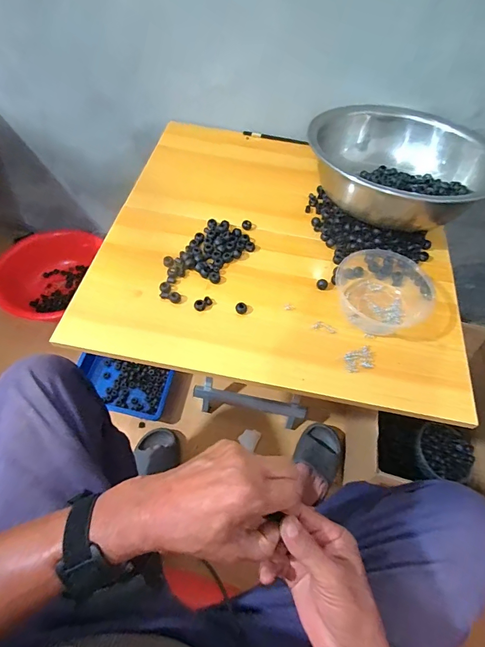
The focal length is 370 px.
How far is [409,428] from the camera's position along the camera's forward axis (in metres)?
0.853

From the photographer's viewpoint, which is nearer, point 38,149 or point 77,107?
point 77,107

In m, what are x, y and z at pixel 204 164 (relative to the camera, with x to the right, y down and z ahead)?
(-0.076, -0.324, 0.760)

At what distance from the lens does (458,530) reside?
0.416m

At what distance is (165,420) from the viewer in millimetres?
932

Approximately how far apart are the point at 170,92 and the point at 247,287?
488 millimetres

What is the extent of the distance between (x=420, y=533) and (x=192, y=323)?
38.7cm

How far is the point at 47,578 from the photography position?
0.275 metres

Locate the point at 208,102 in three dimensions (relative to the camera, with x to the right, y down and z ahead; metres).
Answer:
(-0.073, -0.476, 0.804)

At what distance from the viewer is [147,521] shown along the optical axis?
283mm

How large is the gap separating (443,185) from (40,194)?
3.405 feet

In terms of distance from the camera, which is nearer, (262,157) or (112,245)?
(112,245)

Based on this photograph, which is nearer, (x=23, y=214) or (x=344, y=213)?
(x=344, y=213)

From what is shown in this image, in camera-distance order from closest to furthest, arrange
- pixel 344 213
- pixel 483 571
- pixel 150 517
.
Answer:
pixel 150 517 → pixel 483 571 → pixel 344 213

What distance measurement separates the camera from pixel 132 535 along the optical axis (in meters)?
0.280

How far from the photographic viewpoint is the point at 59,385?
1.701 feet

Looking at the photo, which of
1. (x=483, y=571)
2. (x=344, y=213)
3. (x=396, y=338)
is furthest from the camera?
(x=344, y=213)

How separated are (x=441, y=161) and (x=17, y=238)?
1.177 metres

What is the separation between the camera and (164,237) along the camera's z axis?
60.7 cm

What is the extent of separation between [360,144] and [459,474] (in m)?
0.733

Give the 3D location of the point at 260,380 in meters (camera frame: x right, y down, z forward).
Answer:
(0.025, 0.079, 0.519)

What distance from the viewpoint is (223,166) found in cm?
77.5

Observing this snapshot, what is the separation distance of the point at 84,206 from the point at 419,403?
951 millimetres
